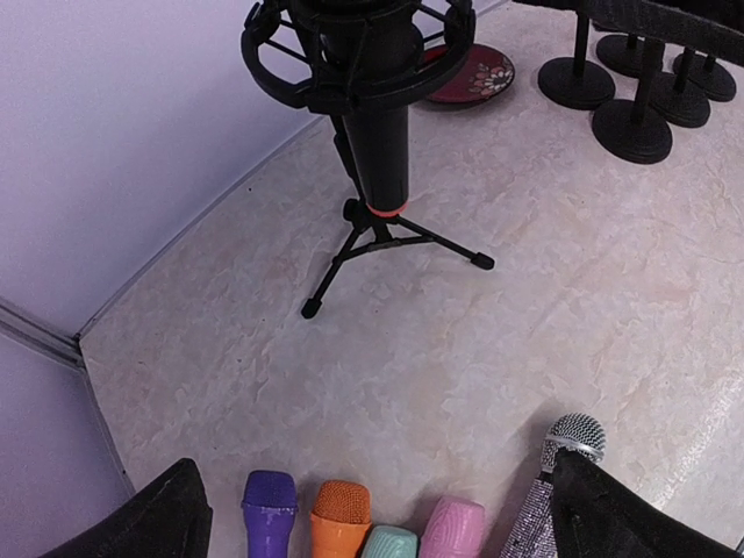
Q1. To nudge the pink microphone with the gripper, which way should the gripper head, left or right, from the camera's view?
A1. Right.

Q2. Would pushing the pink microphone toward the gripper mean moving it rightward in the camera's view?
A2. No.

